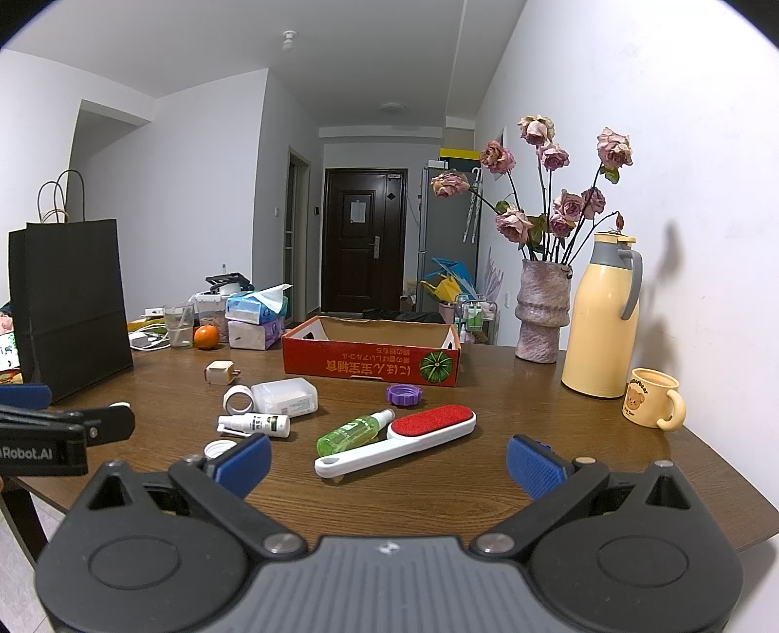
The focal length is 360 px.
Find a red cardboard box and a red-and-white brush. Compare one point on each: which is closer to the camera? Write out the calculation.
Red cardboard box: pixel (334, 348), depth ≈ 65.1 cm
Red-and-white brush: pixel (426, 429), depth ≈ 43.4 cm
Depths: 43.4 < 65.1
Answer: red-and-white brush
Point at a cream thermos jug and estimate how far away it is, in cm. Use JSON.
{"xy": [604, 322], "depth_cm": 58.3}
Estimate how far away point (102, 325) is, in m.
0.563
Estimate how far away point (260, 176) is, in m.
2.836
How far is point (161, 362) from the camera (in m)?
0.698
